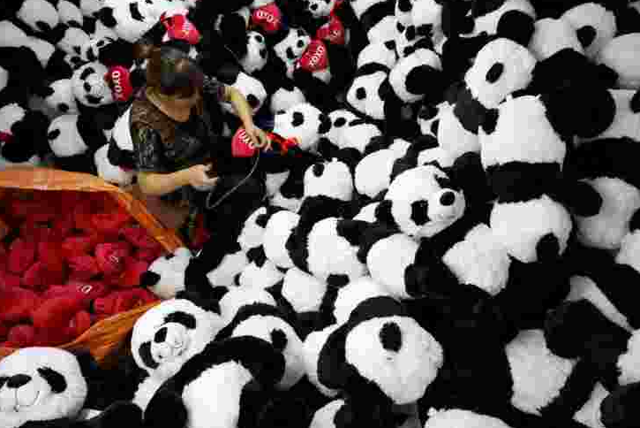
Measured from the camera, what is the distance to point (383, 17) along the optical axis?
7.15ft

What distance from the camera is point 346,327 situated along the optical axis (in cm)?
107

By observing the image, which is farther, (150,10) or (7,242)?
(150,10)

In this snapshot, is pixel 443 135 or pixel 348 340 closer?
pixel 348 340

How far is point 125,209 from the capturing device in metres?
1.97

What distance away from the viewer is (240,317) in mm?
1340

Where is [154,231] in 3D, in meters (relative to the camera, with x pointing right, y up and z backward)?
(-0.68, -0.07, -1.95)

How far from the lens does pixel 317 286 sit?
152cm

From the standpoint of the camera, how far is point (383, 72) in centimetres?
202

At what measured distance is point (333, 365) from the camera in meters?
1.02

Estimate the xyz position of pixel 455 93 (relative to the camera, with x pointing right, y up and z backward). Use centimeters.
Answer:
(38, 34, -129)

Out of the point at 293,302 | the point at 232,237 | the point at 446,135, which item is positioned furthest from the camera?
the point at 232,237

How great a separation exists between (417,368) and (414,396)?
60 mm

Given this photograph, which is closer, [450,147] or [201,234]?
[450,147]

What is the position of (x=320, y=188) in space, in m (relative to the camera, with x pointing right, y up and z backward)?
(0.00, 0.10, -1.75)

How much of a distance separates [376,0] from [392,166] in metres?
1.09

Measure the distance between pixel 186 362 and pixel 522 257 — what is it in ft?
2.48

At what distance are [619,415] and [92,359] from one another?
1455mm

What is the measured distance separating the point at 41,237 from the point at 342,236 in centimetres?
140

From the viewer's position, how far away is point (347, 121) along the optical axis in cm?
204

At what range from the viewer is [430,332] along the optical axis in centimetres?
104

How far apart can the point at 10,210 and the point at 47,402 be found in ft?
4.30

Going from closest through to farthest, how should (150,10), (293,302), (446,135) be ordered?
(446,135) → (293,302) → (150,10)
